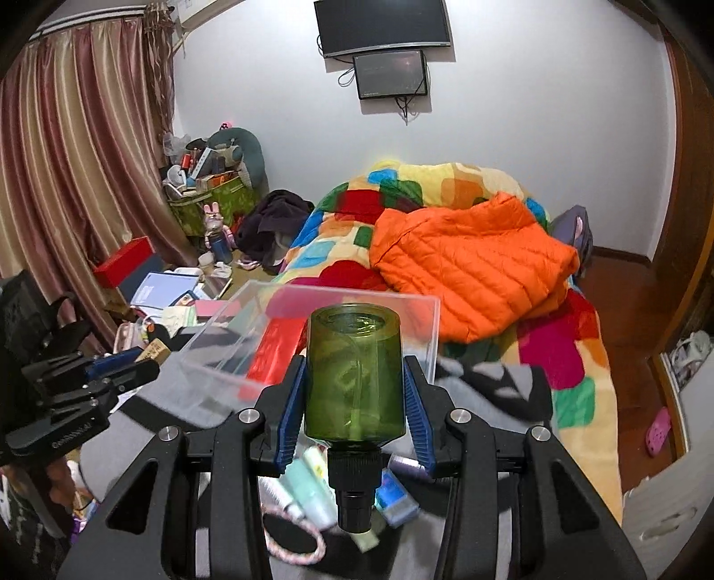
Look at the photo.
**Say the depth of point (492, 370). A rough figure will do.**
Approximately 29 cm.

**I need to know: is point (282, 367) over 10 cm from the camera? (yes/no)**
Yes.

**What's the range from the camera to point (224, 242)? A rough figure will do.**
Approximately 114 cm.

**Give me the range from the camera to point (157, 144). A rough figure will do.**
Approximately 147 cm.

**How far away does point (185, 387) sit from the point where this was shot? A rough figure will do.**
Approximately 31 cm.

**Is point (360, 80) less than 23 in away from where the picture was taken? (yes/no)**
No.

